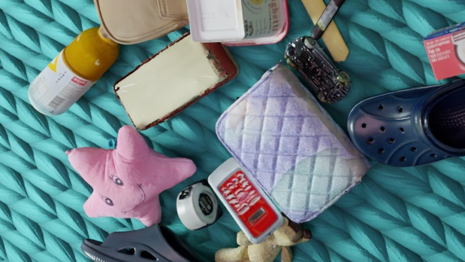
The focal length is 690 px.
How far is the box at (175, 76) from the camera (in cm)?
98.4
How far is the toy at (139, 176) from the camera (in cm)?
102.9
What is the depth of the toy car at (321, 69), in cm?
93.7
